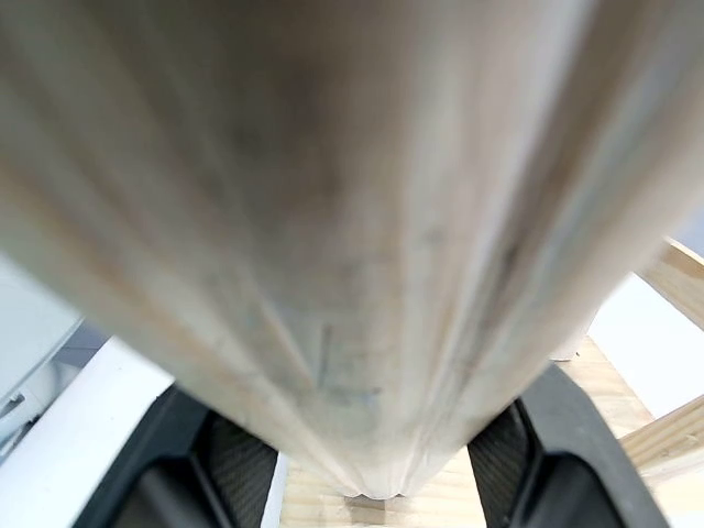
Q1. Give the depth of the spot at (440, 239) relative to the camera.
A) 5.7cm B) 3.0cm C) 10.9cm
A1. A)

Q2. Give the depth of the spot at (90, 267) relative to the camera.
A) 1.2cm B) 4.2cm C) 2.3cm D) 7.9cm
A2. D)

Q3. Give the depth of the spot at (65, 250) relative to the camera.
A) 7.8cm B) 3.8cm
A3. A)

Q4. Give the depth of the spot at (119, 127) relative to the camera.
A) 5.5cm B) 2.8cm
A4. A)

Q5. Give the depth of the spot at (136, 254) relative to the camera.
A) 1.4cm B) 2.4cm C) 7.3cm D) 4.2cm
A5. C)

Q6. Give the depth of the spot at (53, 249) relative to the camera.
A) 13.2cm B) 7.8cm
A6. B)

